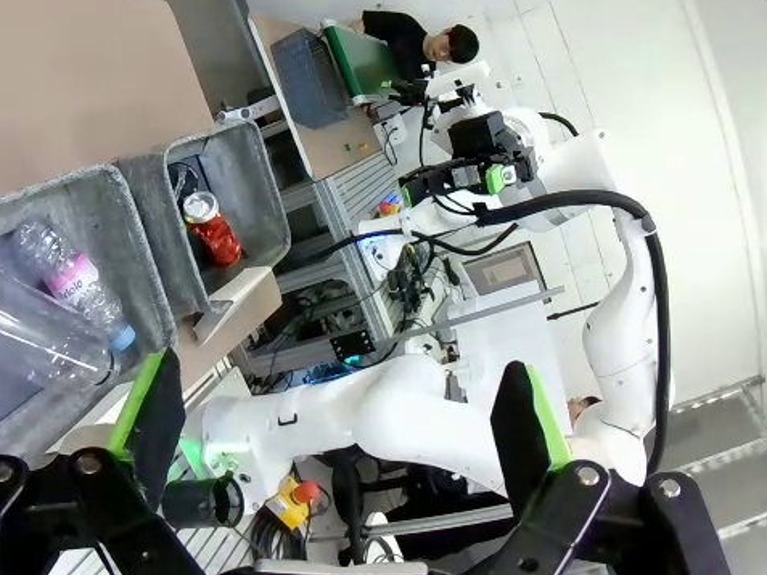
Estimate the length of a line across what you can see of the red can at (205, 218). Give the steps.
True size ~ 12.0 cm
Edges: (192, 194), (230, 265)
Size in the image = sqrt((230 - 192)**2 + (265 - 194)**2) = 81 px
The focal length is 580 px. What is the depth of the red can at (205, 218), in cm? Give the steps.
Depth = focal length * true size / size in the image = 580 * 12.0 / 81 = 85.9 cm
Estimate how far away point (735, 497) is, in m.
2.508
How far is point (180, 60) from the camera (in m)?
0.985
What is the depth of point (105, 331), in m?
0.617
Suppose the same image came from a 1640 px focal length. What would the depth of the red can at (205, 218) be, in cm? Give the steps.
Depth = focal length * true size / size in the image = 1640 * 12.0 / 81 = 243.0 cm
